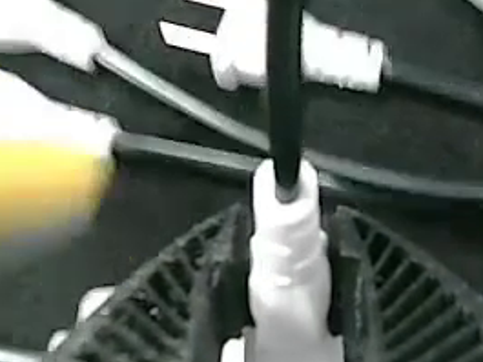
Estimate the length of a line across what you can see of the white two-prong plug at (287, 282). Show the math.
True size ≈ 1.2 cm
Opposite edges: (248, 282), (330, 282)
Size in pixels = 330 - 248 = 82 px
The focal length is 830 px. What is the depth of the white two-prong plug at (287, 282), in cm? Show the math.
Depth = focal length · true size / size in pixels = 830 · 1.2 / 82 = 12.1 cm
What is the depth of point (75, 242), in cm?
19.0
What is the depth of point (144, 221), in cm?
19.0
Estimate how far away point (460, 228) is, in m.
0.178
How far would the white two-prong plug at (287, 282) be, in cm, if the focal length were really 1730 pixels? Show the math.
Depth = focal length · true size / size in pixels = 1730 · 1.2 / 82 = 25.3 cm
